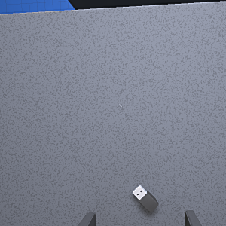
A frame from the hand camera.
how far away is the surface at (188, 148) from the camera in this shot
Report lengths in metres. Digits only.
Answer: 0.22
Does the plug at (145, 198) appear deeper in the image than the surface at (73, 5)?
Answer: no
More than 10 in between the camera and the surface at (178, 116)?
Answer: no
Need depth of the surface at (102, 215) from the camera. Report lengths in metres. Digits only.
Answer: 0.24
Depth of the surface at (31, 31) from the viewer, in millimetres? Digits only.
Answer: 253
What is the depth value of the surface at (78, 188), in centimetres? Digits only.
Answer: 24
